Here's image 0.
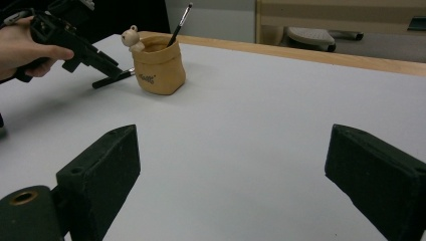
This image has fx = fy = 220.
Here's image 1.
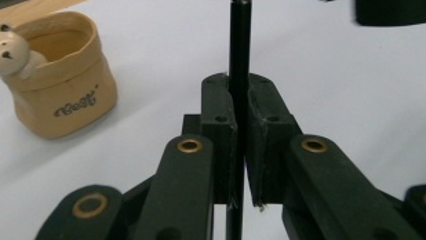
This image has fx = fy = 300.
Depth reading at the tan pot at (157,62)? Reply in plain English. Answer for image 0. The depth of the tan pot at (157,62) is 0.328 metres.
